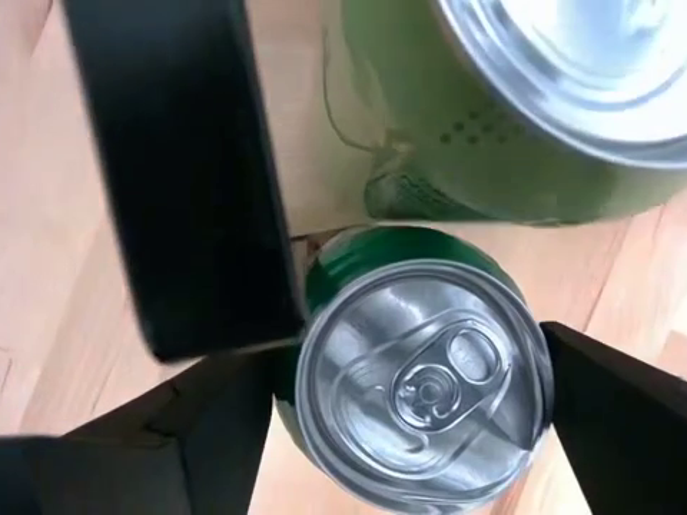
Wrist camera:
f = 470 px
Tell me how far into the scene the green can near (408, 375) sits, measured from the camera. Measure in metres. Roughly is fine. Number only. 0.09
Tell me how far into the scene the adjacent can near (588, 86) sits, measured from the camera. Measure in metres. Roughly is fine. Number only. 0.04
Tell me how far into the scene the spot at (9, 65) sits, measured from the camera. Measure in metres. Roughly is fine. Number only. 0.18
Tell me how far into the scene the spot at (601, 374) sits, measured from the camera. Measure in metres. Roughly is fine. Number only. 0.08
